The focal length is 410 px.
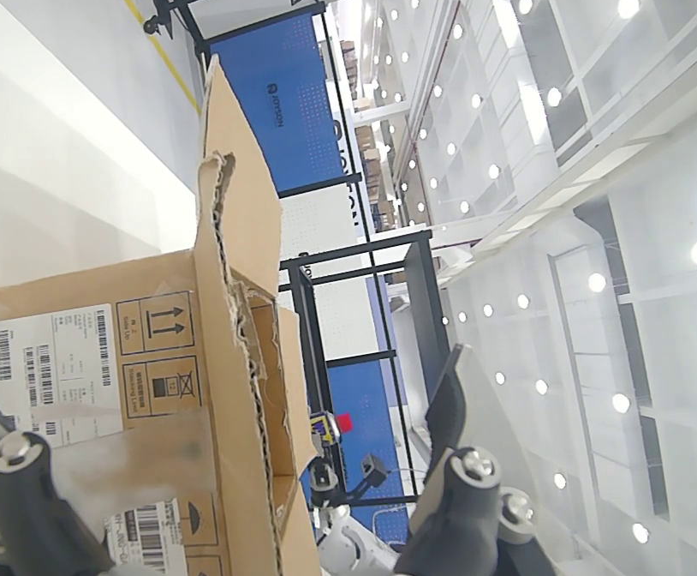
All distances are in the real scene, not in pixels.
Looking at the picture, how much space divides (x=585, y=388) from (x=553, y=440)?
796mm

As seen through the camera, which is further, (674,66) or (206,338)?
(674,66)

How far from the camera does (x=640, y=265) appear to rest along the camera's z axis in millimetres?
4589

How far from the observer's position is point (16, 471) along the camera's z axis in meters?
0.06

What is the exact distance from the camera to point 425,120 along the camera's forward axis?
18.843 feet

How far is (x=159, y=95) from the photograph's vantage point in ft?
8.05

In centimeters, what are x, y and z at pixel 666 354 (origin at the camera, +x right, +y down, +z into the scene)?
(299.5, 63.8, 439.8)

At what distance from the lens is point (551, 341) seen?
5.58 meters

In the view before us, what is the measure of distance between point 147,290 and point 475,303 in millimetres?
6535

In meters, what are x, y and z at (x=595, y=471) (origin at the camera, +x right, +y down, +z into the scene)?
(2.868, 2.127, 5.145)

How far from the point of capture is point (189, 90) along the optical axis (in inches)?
122.85

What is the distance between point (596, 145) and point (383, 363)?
2.91 m

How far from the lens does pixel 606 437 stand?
499.5cm

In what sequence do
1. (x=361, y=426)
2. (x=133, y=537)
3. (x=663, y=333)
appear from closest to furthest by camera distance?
(x=133, y=537), (x=361, y=426), (x=663, y=333)

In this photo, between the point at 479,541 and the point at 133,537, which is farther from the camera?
the point at 133,537

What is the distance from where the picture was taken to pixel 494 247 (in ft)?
19.36

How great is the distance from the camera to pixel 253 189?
0.35m

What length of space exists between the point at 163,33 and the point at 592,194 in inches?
171.96

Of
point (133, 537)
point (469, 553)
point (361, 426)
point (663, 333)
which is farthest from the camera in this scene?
point (663, 333)

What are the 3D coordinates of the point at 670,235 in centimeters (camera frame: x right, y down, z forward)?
(289.8, -46.7, 432.2)

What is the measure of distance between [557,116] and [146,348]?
553.9 centimetres

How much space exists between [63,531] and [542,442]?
21.112ft

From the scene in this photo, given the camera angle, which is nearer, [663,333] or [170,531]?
[170,531]
